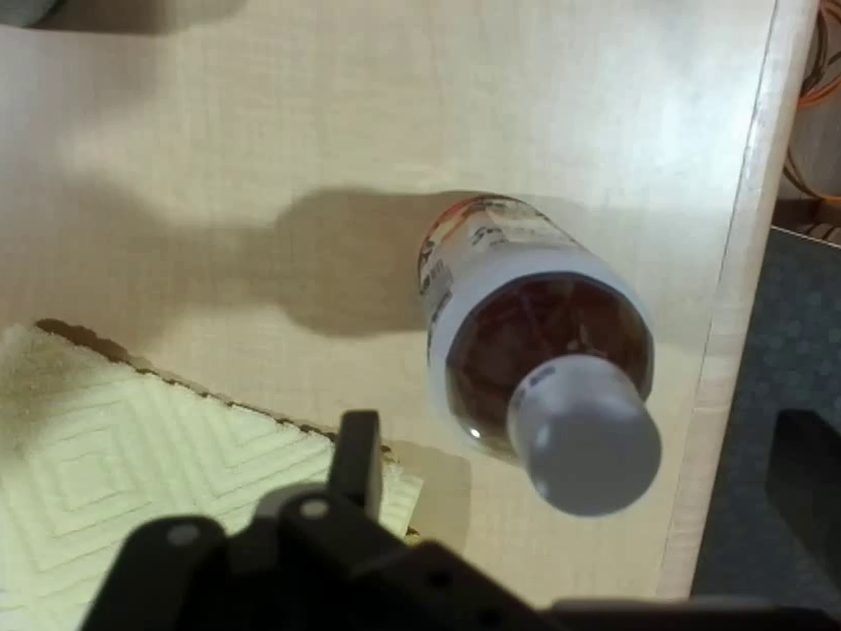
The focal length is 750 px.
Does the cap at x=580, y=426 fit in 0.01m of space side to side? Write 1 for yes and 0 for no. Answer: 0
Do you think the pale-yellow cloth at x=108, y=452 or the cap at x=580, y=426 is closer to the camera? Tell me briefly. Answer: Should be the cap.
